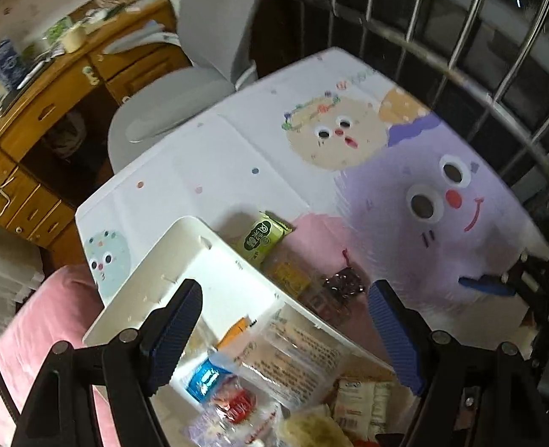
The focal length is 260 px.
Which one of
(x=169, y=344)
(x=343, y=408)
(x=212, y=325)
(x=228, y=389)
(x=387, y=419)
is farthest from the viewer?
(x=212, y=325)

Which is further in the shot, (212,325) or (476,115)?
(476,115)

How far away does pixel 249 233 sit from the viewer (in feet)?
1.087

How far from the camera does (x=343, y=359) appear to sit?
244 millimetres

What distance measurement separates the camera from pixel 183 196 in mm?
379

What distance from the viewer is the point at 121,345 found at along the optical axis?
68mm

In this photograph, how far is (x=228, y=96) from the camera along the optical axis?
460mm

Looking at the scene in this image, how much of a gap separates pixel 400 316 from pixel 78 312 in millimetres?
660

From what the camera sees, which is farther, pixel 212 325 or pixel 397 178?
pixel 397 178

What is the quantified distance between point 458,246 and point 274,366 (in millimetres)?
304

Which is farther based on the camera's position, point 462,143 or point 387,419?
point 462,143

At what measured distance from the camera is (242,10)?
0.397 m

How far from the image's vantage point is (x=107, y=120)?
3.718ft

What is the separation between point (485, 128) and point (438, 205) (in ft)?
0.910

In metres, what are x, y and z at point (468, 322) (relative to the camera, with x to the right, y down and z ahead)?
(0.273, 0.144, 0.276)

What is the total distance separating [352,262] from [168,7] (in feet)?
3.276

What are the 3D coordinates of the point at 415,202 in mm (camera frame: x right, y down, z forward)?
(208, -31, 348)

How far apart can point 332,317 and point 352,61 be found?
50.9 centimetres

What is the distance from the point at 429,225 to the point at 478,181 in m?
0.153

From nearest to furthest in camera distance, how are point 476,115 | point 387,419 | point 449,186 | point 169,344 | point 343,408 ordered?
1. point 169,344
2. point 387,419
3. point 343,408
4. point 449,186
5. point 476,115

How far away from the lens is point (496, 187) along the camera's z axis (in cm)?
34.4

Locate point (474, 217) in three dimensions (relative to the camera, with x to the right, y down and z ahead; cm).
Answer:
(32.0, -0.7, 33.0)

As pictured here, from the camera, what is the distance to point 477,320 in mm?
275
